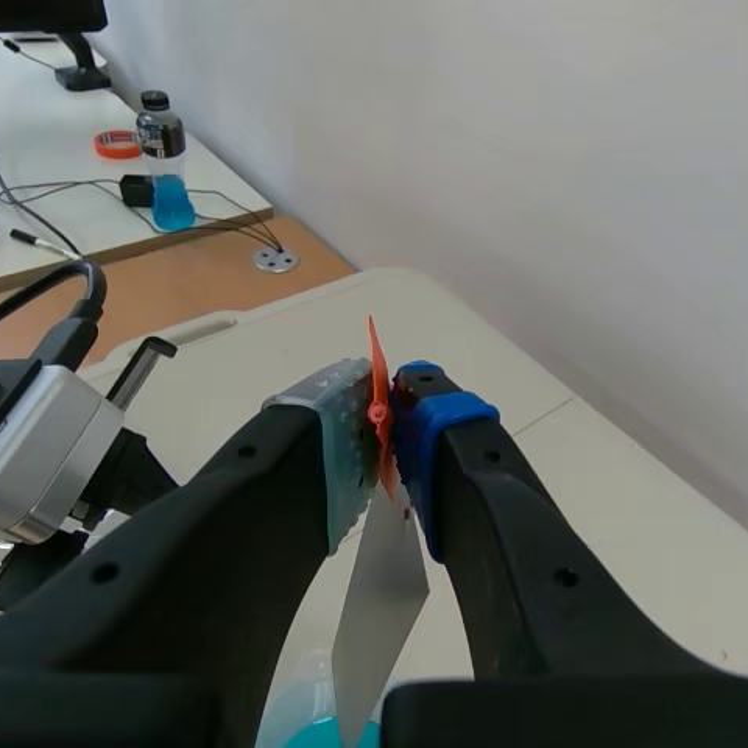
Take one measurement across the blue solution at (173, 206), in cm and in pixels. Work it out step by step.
Real span ~ 9.1 cm
Opposite edges: (173, 175), (173, 229)
Apparent span = 229 - 175 = 54 px
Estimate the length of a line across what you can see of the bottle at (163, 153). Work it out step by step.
Real span ~ 22.2 cm
Opposite edges: (156, 91), (172, 229)
Apparent span = sqrt((172 - 156)**2 + (229 - 91)**2) = 139 px
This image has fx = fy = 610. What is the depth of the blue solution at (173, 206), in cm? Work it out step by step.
Distance from the camera = focal length * real span / apparent span = 610 * 9.1 / 54 = 102.8 cm
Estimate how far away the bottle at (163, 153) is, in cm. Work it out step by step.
Distance from the camera = focal length * real span / apparent span = 610 * 22.2 / 139 = 97.4 cm
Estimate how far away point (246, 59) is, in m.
1.054
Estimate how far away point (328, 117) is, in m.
0.950
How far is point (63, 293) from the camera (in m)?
0.906
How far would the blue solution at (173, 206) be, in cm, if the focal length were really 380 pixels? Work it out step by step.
Distance from the camera = focal length * real span / apparent span = 380 * 9.1 / 54 = 64.0 cm
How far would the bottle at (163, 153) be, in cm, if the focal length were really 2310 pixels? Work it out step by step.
Distance from the camera = focal length * real span / apparent span = 2310 * 22.2 / 139 = 368.9 cm
